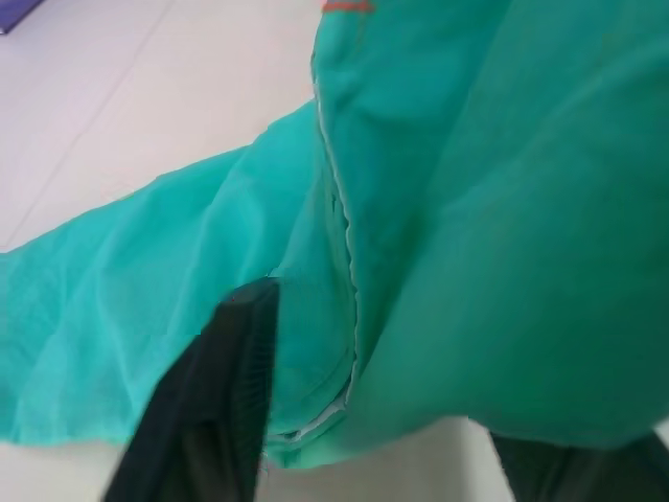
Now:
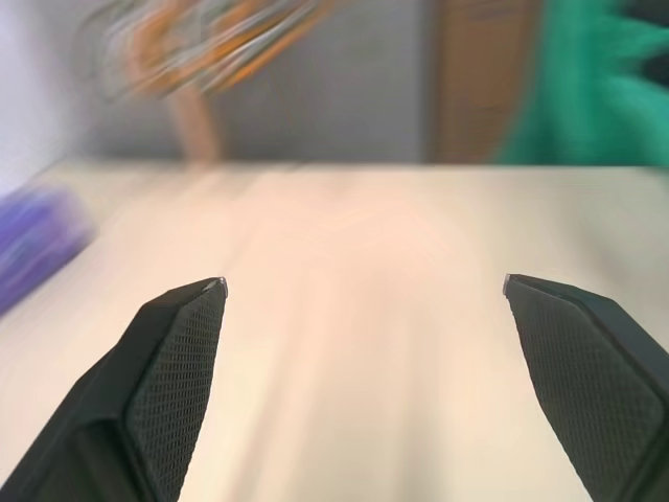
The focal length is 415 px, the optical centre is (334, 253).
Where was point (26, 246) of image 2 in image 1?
out of view
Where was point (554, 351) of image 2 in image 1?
on the gripper
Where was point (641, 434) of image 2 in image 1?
on the gripper
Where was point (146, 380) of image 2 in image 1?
on the gripper
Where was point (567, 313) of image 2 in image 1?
on the gripper
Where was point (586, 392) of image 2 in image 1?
on the gripper
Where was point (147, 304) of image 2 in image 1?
on the gripper
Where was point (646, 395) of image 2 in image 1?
on the gripper
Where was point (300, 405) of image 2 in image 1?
out of view
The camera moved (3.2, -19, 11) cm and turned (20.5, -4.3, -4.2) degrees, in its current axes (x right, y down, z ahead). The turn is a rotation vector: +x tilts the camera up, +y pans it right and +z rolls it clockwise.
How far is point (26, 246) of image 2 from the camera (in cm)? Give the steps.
Same point in image 1: out of view, so can't triangulate
Depth ≈ 37.1 cm
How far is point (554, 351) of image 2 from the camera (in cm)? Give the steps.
Same point in image 1: it moves with the camera, so can't triangulate
Depth ≈ 8.1 cm
